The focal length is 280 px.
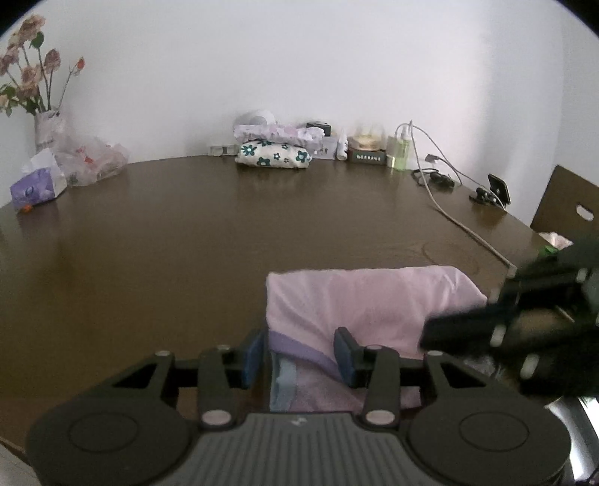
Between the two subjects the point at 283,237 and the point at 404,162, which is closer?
the point at 283,237

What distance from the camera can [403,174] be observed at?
66.3cm

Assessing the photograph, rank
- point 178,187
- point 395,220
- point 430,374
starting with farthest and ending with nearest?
point 178,187 → point 395,220 → point 430,374

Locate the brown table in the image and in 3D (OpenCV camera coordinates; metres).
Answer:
(187,243), at (-0.127, -0.031, 0.295)

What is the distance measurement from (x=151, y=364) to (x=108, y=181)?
2.138 feet

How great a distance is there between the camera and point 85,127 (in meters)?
0.604

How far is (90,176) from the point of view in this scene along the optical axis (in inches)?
20.30

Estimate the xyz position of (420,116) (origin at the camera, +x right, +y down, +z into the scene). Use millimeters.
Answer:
(392, -504, 747)

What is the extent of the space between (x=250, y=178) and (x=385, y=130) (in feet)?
1.697

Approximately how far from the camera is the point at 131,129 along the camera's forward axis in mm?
656

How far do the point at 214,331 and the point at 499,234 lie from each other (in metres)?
0.479

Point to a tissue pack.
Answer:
(36, 183)

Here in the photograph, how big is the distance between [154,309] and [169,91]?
741mm

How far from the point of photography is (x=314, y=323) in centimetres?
15.3

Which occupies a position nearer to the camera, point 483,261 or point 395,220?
point 483,261

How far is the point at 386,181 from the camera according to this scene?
57.9 cm

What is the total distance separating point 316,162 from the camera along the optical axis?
68.3 centimetres

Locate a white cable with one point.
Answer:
(461, 224)

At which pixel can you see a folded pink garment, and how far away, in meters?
(367,303), 0.172 meters

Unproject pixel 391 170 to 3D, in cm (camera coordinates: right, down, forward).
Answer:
(24.8, -27.3, 69.8)

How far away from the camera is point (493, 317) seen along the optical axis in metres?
0.135
